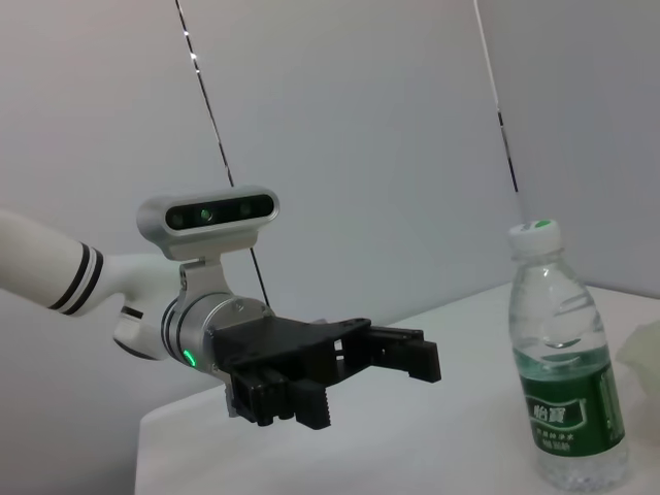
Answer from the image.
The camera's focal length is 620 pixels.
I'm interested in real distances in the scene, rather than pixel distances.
What is the distance between point <423, 157> and point <291, 441>, measured point to point?

Around 46.6 cm.

What is the distance between point <390, 212> and point <57, 46>, measured point to point?

Around 48.0 cm.

What is the distance between point <446, 466> and point <376, 92>, measured point to point?

Around 54.8 cm.

What's the range from the camera to point <446, 466>?

Around 49.4 cm.

Tell me: point <390, 212> or point <291, 441>, which is nearer the camera?

Point <291, 441>.

